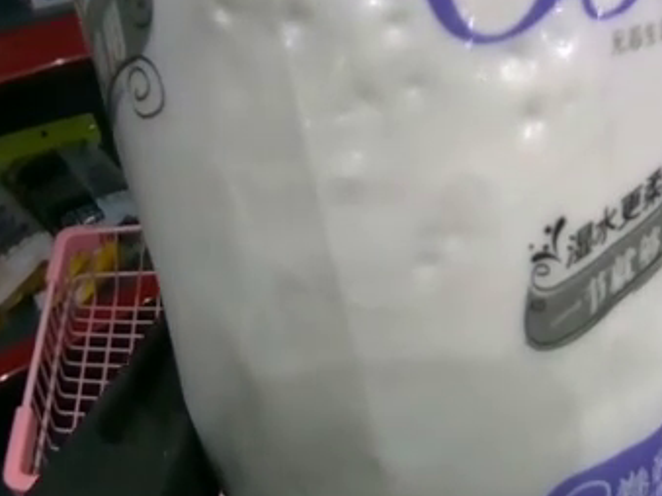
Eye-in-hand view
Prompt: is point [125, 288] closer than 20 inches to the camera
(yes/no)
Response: no

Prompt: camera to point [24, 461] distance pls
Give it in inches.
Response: around 22.2 inches

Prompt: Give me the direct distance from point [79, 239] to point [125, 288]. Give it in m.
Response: around 0.106 meters

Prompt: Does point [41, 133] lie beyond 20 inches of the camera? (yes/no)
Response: yes

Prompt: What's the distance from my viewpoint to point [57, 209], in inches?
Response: around 36.1 inches

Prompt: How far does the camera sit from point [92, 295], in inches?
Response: around 30.1 inches

